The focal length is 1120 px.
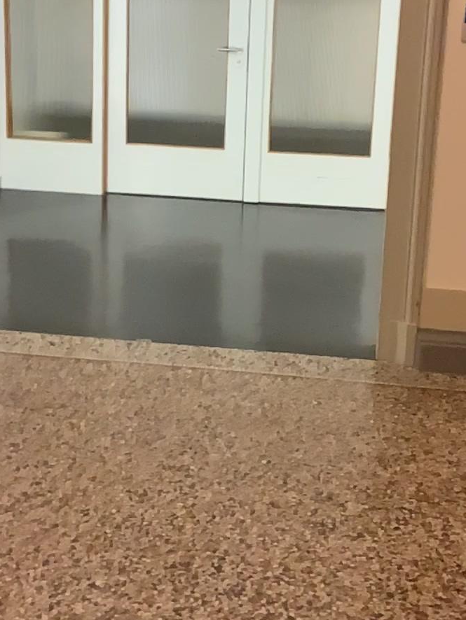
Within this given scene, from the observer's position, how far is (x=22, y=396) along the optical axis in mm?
3980

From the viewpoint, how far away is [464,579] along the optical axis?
2.89 metres

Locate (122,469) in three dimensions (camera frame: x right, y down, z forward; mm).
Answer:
(-336, 485, 3456)

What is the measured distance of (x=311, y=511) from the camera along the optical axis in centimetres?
324

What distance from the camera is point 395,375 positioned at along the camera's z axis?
4300 millimetres

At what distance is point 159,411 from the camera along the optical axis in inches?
153

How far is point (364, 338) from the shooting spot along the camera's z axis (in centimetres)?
465

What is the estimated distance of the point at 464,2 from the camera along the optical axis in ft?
13.1

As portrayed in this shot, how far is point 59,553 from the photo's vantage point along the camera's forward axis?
297cm

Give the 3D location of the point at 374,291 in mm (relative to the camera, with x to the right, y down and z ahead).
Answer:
(576, -78, 4550)

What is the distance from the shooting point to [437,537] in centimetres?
310
